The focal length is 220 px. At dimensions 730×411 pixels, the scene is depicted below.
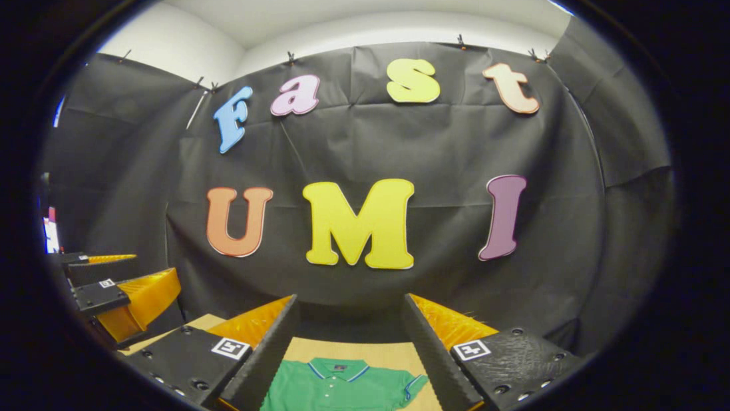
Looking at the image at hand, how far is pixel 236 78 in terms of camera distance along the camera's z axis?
827 millimetres

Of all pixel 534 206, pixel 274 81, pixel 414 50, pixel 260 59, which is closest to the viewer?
pixel 534 206

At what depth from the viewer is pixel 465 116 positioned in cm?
61.6

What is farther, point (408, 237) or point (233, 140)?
point (233, 140)

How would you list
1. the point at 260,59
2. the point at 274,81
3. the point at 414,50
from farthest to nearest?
1. the point at 260,59
2. the point at 274,81
3. the point at 414,50

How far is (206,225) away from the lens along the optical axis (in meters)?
0.686

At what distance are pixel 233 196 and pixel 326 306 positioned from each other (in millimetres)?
571

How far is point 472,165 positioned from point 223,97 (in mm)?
1227

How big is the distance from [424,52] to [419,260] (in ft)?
3.036

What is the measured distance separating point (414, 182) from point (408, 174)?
0.032 metres

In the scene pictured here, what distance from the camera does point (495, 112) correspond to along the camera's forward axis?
23.22 inches

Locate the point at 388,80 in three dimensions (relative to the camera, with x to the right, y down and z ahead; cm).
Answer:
(9.7, -52.8, 66.3)

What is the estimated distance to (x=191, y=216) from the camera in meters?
0.686

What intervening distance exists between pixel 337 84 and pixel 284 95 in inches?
8.95

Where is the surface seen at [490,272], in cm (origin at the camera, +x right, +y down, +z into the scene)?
(41.6, 24.7, 57.9)

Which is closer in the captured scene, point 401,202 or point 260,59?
point 401,202

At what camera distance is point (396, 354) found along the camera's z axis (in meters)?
0.536

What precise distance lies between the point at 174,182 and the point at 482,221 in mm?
1277

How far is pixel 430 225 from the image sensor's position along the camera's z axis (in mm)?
600

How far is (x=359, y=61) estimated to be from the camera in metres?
0.689

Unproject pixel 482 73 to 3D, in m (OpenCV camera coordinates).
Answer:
(0.494, -0.608, 0.609)

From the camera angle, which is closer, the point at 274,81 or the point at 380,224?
the point at 380,224

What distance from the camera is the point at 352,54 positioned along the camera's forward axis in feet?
2.298
